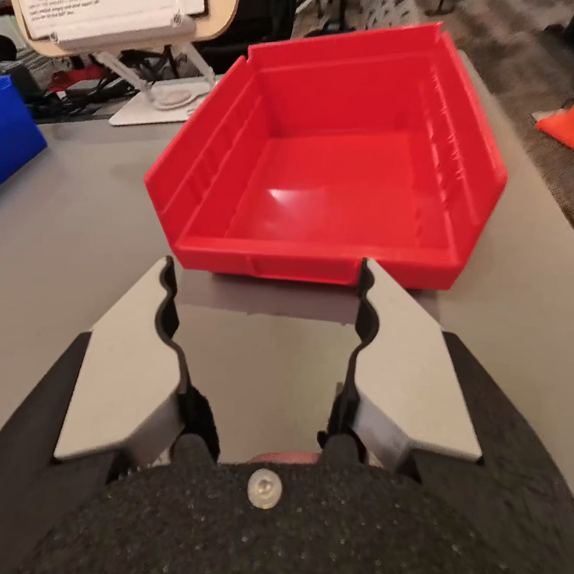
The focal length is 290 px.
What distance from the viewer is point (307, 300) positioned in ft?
0.808

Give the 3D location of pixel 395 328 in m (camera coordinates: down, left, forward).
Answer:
(0.013, -0.032, 0.090)

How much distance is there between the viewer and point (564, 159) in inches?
52.27

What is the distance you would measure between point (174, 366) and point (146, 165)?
43.4cm

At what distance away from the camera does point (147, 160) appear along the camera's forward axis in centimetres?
42.5

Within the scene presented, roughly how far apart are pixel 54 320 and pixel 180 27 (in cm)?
39.3

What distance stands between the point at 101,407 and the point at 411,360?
0.253 ft

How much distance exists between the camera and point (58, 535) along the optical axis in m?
0.042

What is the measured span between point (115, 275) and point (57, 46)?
1.330 feet

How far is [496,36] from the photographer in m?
2.270

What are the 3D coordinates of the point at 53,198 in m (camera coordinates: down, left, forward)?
(-0.123, 0.327, 0.388)

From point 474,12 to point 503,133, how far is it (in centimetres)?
348.8

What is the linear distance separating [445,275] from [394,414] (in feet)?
0.500

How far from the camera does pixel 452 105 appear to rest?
24.2cm

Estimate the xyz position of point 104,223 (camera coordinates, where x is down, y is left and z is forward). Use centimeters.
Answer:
(-7.7, 22.3, 34.2)

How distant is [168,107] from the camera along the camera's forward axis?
1.715 ft

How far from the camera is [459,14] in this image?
2706mm

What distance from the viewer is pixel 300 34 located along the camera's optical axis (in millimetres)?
2901
